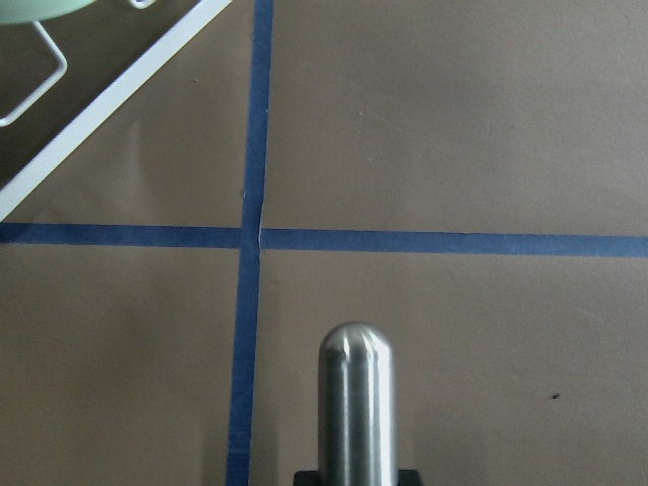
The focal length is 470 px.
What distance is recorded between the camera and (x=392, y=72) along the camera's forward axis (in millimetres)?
230

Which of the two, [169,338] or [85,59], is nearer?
[169,338]

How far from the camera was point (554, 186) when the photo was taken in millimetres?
219

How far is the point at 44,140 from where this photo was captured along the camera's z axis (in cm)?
22.3

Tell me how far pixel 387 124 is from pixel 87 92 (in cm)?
14.5

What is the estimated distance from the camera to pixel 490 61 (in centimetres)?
23.1

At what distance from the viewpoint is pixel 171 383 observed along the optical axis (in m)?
0.20

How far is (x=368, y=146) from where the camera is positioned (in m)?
0.22

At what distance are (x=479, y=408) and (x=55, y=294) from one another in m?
0.19

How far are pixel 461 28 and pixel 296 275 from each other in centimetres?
14.8

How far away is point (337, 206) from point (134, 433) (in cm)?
13.3

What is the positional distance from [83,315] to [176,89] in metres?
0.12

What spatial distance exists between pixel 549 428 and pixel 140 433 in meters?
0.17

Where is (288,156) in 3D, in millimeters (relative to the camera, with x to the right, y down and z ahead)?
(-17, -42, 223)

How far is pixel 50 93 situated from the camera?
22.7cm

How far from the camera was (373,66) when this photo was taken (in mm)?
231

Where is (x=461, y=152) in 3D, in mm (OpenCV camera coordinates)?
(65, -44, 223)

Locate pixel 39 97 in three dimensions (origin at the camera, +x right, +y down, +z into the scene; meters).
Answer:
(-0.137, -0.072, 0.226)

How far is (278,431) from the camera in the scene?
20.1 centimetres
